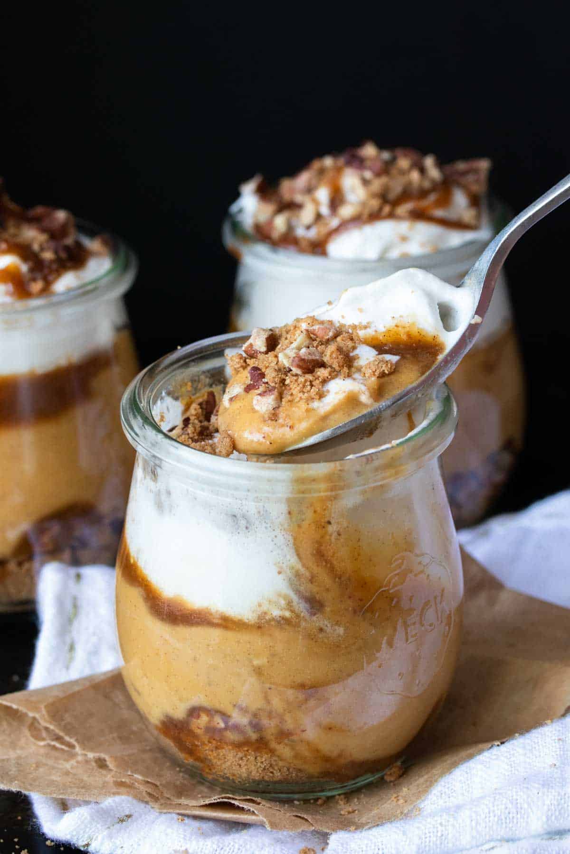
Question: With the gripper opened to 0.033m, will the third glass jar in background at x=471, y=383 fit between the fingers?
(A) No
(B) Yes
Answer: (A)

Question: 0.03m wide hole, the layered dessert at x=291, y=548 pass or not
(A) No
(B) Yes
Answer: (A)

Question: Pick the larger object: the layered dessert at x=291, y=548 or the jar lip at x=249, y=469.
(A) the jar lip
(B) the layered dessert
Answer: (B)

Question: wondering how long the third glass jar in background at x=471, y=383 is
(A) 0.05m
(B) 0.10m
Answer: (B)

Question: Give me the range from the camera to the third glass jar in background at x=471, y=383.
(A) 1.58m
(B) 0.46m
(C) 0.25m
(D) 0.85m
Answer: (B)

